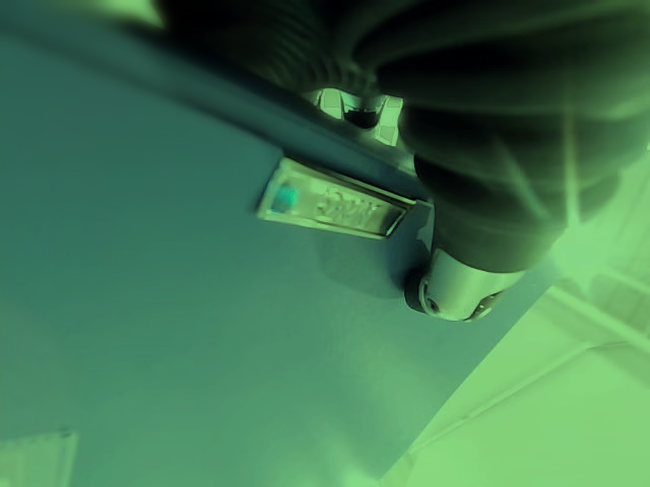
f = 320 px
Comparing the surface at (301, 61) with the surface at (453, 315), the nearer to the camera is the surface at (301, 61).
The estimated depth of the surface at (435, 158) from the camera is 69 millimetres.
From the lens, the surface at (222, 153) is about 71 millimetres away.
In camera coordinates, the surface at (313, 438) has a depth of 151 millimetres.
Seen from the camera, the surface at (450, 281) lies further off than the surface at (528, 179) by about 42 millimetres.
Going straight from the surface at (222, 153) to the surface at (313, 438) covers 135 millimetres.
